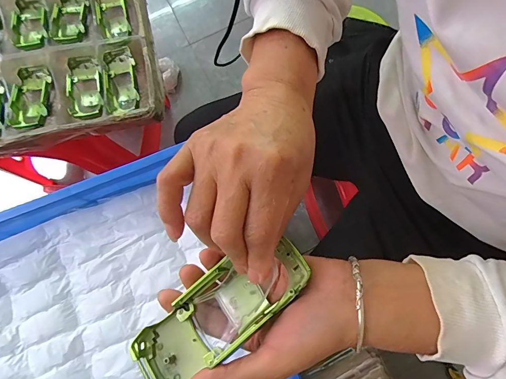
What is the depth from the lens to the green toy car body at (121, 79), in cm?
59.6
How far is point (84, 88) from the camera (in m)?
0.57
